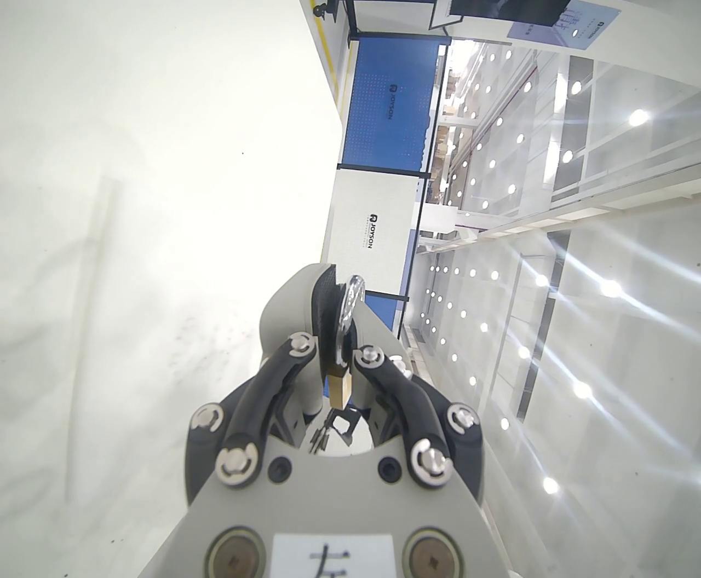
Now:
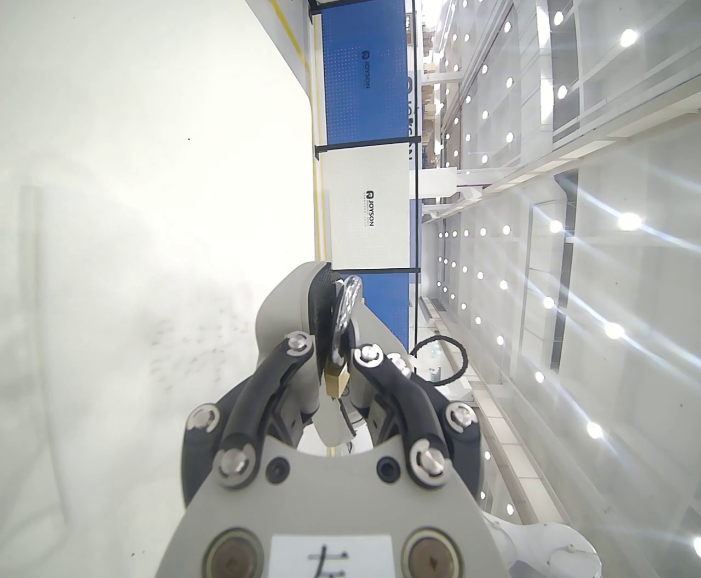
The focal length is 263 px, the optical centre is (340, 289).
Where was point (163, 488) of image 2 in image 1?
[151, 482]
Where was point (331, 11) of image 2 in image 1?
[369, 40]
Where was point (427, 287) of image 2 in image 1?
[411, 316]
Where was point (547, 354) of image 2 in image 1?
[515, 402]
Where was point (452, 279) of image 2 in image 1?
[435, 313]
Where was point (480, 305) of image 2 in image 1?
[459, 343]
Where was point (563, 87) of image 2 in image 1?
[569, 152]
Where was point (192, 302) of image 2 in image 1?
[214, 303]
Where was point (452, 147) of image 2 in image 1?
[456, 187]
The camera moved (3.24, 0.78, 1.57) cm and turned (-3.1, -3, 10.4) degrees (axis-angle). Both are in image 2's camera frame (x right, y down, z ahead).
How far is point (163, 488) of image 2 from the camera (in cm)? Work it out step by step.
In image 1: (151, 482)
Lens distortion: too large to triangulate
Depth by eye ~ 20.9 cm
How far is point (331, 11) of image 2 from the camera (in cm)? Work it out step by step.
In image 1: (369, 40)
Lens distortion: too large to triangulate
Depth by eye ~ 241.9 cm
